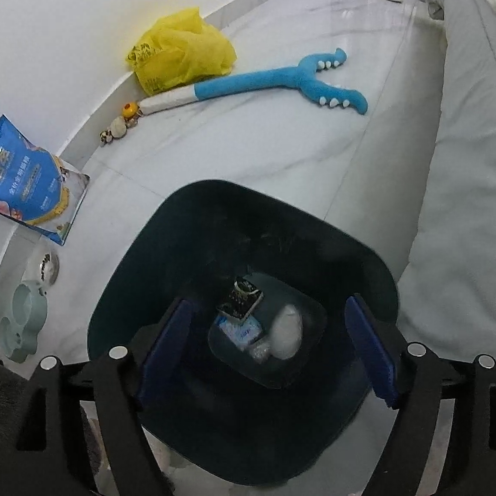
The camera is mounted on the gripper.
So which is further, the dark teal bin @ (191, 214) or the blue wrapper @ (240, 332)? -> blue wrapper
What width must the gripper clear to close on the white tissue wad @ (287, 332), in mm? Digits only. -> 54
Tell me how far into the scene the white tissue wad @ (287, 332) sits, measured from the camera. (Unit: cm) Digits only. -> 40.7
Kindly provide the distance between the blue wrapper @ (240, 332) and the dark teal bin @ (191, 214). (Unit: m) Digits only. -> 0.252
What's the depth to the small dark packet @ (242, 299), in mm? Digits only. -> 430
